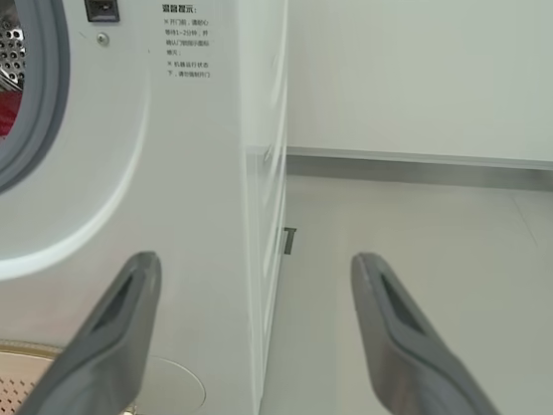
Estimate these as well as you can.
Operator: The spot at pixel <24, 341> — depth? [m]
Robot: 0.448 m
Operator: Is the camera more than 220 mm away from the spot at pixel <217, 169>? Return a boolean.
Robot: True
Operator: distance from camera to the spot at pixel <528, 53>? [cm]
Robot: 83.9 cm
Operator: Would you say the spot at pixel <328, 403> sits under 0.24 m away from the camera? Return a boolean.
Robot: False
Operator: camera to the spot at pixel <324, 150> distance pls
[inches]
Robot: 38.3 in
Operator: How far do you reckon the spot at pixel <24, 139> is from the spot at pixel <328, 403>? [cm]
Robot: 43.0 cm
